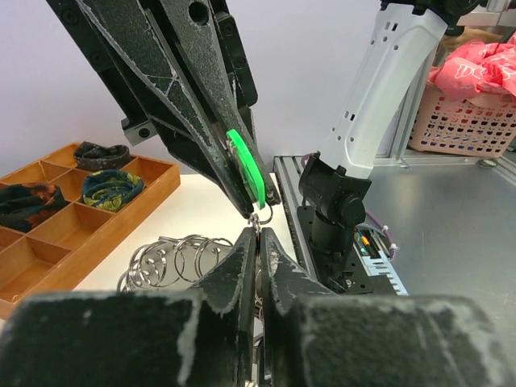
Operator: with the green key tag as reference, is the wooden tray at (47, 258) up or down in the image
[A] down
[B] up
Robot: [A]
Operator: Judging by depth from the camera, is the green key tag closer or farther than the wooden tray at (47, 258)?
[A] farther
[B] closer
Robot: [B]
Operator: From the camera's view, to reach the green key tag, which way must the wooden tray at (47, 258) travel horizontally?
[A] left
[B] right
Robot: [B]
